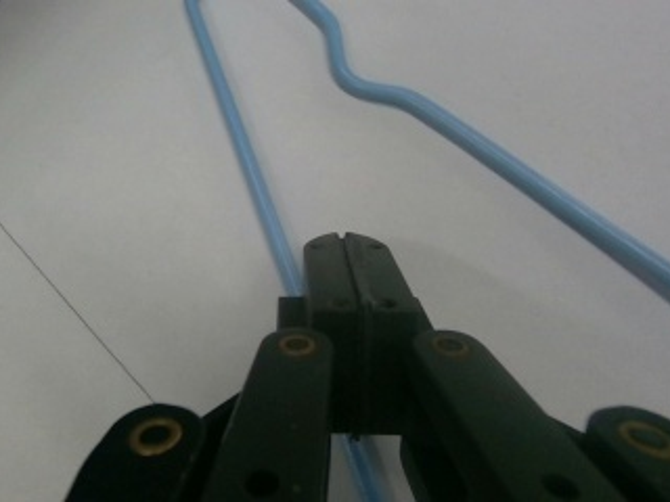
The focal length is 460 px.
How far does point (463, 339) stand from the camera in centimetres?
7.2

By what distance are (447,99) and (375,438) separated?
0.089 meters

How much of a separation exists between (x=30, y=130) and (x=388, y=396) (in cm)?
14.2

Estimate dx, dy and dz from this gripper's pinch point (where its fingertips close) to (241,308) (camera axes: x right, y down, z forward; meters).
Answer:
(-0.024, 0.006, 0.001)

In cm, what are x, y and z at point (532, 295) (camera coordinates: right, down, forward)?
(4.5, 1.0, 10.8)

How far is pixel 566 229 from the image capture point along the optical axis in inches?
4.41

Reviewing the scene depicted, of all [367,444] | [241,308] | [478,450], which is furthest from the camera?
[241,308]

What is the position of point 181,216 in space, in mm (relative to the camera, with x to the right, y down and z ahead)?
(-43, -10, 124)

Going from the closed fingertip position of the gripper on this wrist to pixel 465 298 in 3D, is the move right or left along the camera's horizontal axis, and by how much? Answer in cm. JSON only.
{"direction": "right", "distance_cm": 3.0}

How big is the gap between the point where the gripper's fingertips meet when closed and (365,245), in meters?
0.020

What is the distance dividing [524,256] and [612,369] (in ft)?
0.097

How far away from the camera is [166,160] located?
0.429 ft

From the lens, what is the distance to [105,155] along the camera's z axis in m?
0.134

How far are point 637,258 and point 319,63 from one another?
0.097m

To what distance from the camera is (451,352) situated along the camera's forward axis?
0.223ft

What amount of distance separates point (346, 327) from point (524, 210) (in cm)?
6.4

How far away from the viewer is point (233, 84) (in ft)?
0.447

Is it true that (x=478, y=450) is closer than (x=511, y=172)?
Yes

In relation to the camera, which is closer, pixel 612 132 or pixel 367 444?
pixel 367 444

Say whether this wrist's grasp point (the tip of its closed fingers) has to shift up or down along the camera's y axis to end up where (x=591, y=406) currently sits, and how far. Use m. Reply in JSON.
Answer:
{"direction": "down", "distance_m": 0.025}

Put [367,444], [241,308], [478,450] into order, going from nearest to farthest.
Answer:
1. [478,450]
2. [367,444]
3. [241,308]

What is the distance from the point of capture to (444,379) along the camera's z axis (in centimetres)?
6.2

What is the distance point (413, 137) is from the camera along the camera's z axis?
0.124 m

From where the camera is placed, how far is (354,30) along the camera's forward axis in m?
0.138

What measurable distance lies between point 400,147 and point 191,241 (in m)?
0.062

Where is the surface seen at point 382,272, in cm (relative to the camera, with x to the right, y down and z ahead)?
(0.8, 0.4, 8.4)
